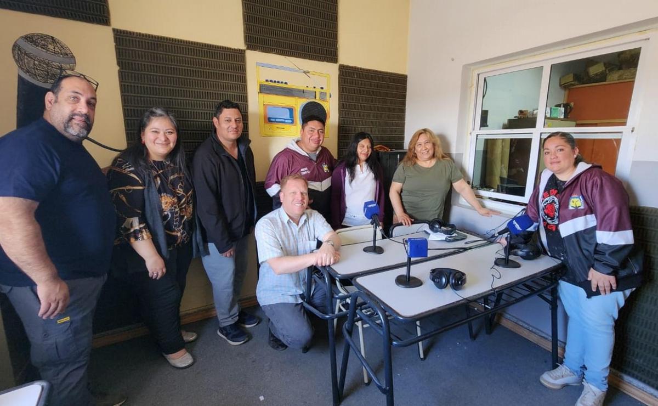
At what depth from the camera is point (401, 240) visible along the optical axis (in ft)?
7.06

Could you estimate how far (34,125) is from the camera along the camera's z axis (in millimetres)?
1263

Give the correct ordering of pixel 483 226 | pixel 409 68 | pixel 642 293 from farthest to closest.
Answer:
pixel 409 68 → pixel 483 226 → pixel 642 293

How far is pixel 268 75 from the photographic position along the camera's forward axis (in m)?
2.53

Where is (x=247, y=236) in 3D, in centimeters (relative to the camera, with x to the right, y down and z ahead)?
(-66, 28, 247)

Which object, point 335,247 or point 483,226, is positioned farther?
point 483,226

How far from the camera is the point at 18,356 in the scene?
1658 mm

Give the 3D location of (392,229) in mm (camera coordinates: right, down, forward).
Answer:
(483, 203, 2307)

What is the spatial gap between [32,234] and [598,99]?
320 centimetres

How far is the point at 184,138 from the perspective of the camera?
7.55 feet

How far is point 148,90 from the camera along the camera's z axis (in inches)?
83.7

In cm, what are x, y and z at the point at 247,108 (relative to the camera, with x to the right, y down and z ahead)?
(-68, -78, 250)

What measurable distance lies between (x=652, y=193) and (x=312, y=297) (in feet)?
6.88

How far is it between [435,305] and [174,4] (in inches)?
101

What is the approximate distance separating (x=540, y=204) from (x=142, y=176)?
2.42 m

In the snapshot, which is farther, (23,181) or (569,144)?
(569,144)

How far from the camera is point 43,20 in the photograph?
181 centimetres

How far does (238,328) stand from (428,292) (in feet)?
5.32

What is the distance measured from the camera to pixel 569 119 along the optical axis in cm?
222

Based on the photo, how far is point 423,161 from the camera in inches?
102

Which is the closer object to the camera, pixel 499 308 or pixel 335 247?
pixel 499 308

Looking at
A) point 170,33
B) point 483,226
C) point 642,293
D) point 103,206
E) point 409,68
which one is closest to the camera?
point 103,206

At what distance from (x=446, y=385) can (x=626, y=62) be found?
7.65 ft
